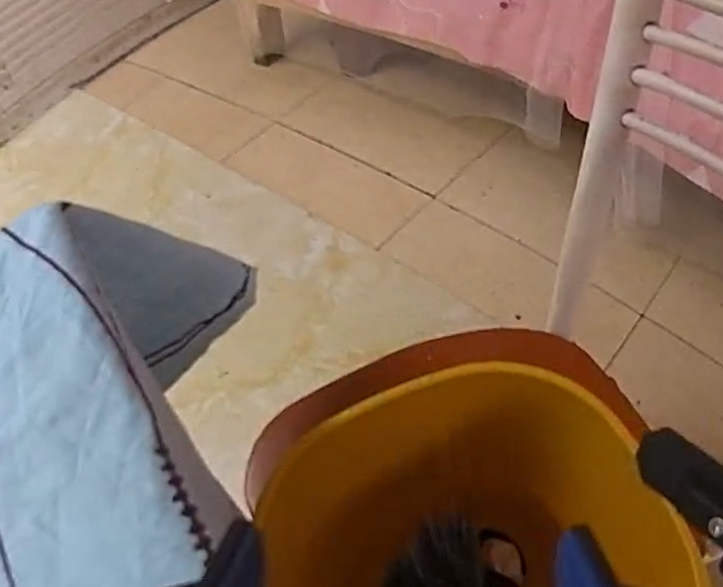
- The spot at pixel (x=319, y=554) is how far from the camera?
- about 37.7cm
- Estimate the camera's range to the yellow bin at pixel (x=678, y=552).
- about 26.9cm
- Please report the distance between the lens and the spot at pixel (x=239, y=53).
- about 182.0cm
